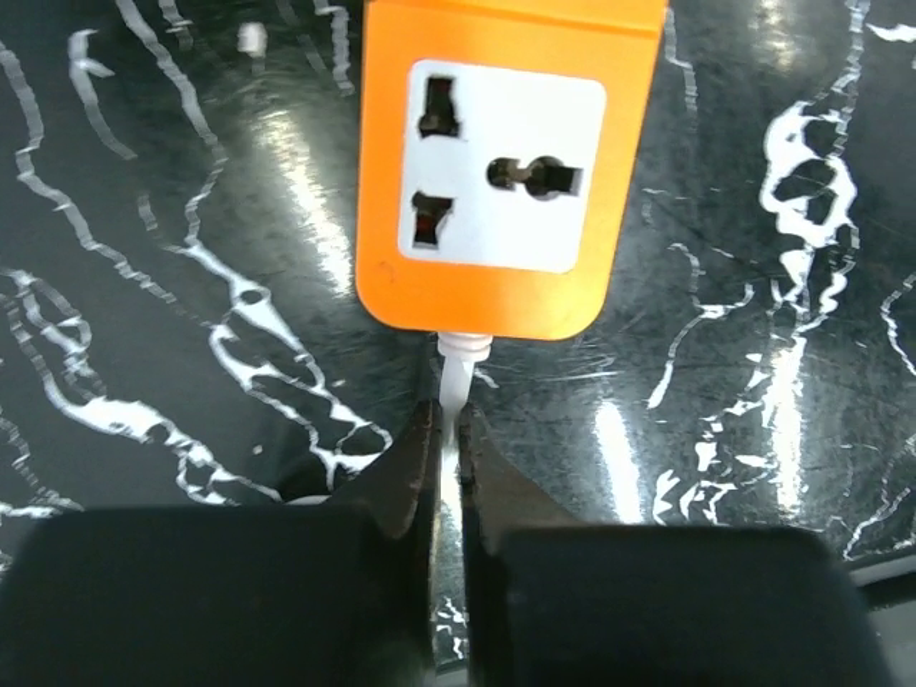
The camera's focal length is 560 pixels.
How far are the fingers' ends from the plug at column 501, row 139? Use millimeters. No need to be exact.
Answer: about 77 millimetres
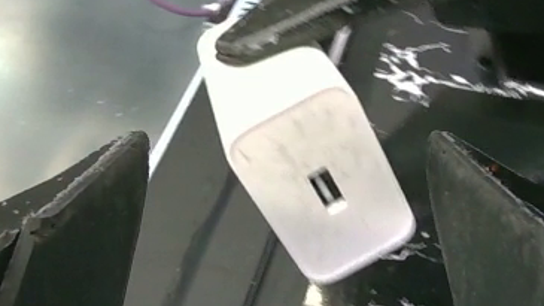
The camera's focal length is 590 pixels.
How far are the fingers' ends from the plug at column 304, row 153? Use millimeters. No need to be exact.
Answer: about 21 millimetres
